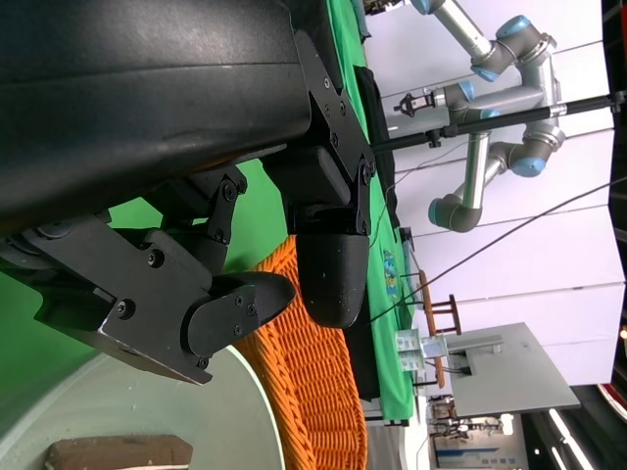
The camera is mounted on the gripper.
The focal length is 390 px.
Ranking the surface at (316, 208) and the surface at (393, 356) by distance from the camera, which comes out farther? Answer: surface at (393, 356)
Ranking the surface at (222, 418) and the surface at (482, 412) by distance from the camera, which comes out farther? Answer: surface at (482, 412)
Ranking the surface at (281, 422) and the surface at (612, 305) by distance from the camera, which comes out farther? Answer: surface at (612, 305)
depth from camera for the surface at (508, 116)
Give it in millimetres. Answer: 760
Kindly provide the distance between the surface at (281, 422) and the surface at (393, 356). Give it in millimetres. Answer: 709
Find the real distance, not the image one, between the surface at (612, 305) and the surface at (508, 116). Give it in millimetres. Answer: 1622
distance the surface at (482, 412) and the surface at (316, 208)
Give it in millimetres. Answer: 1274
